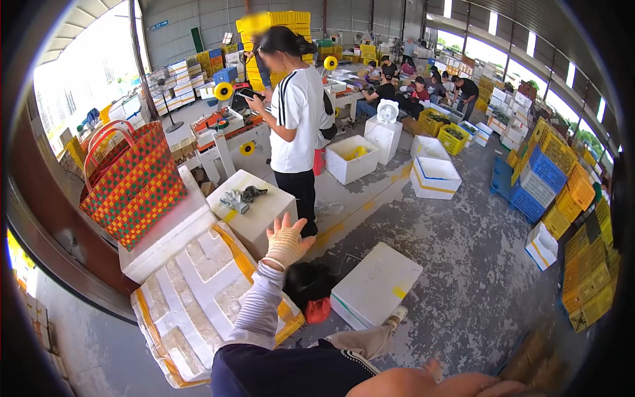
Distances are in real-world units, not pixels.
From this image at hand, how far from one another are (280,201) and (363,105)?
2.462m

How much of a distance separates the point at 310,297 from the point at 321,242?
1.840 feet

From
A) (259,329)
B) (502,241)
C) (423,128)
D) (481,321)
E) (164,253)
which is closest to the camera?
(259,329)

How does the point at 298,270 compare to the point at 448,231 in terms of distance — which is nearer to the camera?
the point at 298,270

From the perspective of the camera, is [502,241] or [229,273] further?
[502,241]

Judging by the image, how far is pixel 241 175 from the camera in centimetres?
127.3

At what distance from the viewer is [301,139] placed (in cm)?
99.5

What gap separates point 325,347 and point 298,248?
29.0 cm

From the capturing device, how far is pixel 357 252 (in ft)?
5.520

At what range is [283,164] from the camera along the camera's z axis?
111.8 cm

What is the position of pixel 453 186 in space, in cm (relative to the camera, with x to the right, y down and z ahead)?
(150.8, -17.5, 188.4)

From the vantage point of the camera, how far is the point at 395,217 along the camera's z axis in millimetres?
1932

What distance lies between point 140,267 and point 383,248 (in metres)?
1.376

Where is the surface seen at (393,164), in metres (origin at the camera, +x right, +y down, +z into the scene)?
(0.968, -0.491, 2.451)

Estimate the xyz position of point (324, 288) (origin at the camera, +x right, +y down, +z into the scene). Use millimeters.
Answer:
(51, 604, 1339)

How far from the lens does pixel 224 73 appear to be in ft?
12.610

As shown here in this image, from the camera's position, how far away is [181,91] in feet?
13.125

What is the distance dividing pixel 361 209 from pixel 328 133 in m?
0.840

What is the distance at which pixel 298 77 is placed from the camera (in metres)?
0.764

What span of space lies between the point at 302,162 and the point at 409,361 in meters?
1.612

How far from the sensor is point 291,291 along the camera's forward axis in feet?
4.174

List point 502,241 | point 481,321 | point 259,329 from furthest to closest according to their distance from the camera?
point 502,241 > point 481,321 > point 259,329

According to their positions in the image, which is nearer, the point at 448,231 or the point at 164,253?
the point at 164,253
